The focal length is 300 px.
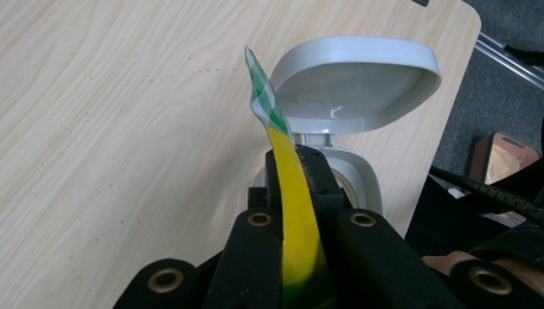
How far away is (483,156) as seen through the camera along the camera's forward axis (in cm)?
104.4

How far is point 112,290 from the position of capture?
23.6cm

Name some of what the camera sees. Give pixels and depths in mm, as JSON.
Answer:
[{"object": "lidded tub", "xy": [361, 82], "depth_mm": 144}, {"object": "desk", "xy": [96, 124], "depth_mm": 263}]

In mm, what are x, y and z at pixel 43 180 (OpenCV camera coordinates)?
(-190, 21, 245)

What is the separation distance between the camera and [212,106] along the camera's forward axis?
11.23 inches

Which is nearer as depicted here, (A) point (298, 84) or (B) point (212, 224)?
(A) point (298, 84)

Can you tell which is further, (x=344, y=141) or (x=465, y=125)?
(x=465, y=125)

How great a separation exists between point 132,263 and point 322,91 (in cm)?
20.5

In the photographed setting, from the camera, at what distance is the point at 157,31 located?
0.293 m

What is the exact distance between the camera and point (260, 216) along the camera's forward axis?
0.257ft

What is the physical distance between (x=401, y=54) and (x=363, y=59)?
0.016 meters

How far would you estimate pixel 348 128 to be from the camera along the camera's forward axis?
7.21 inches

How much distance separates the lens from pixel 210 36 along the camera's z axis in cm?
30.1

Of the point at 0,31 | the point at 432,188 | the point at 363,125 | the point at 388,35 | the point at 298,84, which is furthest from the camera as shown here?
the point at 432,188

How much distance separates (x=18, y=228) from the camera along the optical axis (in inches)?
9.22

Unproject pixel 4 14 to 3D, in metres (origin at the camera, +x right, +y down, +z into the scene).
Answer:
(-0.245, -0.129, 0.270)

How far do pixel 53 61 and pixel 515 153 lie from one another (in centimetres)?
129.1

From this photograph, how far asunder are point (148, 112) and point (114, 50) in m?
0.070
